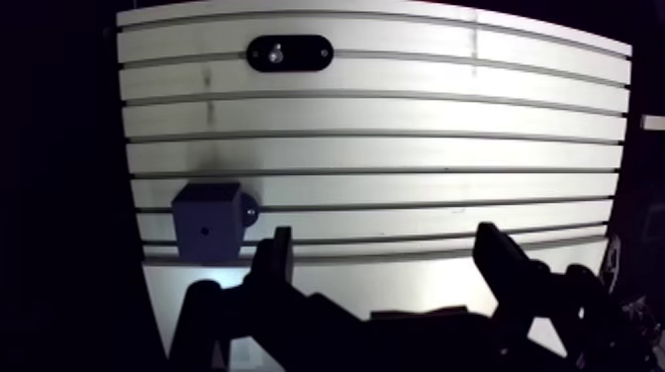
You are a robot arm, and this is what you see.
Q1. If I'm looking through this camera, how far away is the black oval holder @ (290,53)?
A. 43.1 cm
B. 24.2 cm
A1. A. 43.1 cm

